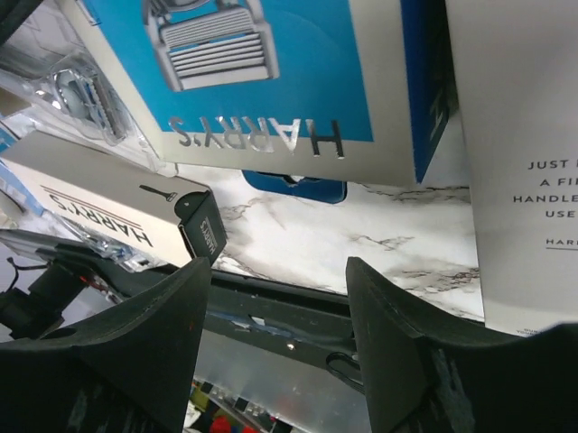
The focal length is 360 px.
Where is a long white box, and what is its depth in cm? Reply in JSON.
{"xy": [99, 213], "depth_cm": 24.2}
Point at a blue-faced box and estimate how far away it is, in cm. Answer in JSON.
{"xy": [253, 81], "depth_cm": 10.0}
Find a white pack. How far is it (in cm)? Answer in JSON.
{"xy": [524, 162], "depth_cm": 8.3}
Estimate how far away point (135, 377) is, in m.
0.08
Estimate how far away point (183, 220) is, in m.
0.20
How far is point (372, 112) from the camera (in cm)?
8.8
